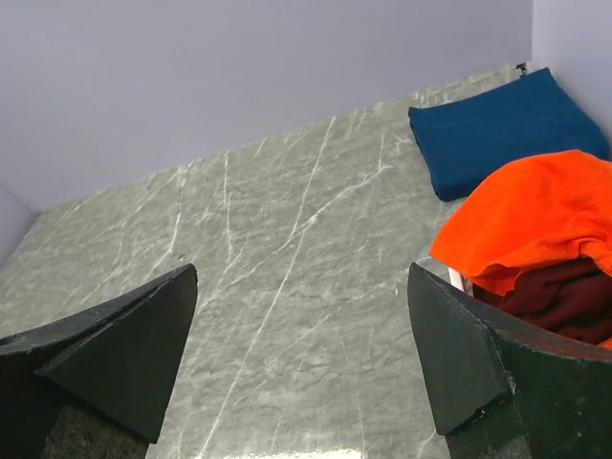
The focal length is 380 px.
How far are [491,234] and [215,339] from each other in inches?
14.19

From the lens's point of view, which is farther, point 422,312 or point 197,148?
point 197,148

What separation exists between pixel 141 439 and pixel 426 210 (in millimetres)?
460

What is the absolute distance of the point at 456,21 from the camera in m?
0.616

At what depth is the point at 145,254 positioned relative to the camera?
667 mm

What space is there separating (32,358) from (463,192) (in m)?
0.501

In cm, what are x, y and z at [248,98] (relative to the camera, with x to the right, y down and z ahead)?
(-12.7, -24.9, 72.5)

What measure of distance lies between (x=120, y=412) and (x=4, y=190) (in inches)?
43.14

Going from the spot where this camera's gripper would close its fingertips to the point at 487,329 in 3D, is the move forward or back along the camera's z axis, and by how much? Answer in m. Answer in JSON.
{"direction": "back", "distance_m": 0.067}

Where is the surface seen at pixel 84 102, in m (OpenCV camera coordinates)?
(-0.454, -0.248, 0.737)

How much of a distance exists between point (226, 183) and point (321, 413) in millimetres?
474

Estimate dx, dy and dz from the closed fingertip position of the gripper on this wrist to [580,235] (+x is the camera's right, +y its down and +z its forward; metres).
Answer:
(0.194, -0.013, 0.113)

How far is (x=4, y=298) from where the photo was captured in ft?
2.410

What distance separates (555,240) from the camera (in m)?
0.265

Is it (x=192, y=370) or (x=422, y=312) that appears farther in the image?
(x=192, y=370)

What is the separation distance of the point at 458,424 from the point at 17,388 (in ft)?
0.310

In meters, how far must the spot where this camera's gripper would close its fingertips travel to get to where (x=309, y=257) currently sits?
0.378

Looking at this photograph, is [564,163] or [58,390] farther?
[564,163]

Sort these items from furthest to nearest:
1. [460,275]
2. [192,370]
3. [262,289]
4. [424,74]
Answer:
[424,74] > [262,289] > [192,370] > [460,275]

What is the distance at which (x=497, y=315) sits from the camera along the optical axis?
93mm

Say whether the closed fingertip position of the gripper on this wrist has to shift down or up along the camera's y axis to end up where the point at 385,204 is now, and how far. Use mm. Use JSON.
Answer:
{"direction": "up", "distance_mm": 53}

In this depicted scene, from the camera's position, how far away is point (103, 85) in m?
0.709

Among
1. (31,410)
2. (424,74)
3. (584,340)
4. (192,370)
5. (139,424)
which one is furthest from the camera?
(424,74)

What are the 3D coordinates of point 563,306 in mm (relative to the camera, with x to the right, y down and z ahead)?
(173, 54, 257)

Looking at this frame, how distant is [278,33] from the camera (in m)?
0.635

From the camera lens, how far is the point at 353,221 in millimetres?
543

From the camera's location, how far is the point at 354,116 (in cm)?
72.1
